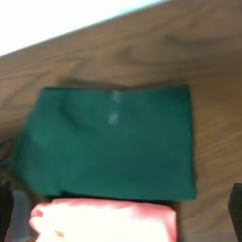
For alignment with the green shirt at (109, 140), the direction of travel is left.
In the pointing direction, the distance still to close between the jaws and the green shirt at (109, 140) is 192 mm.
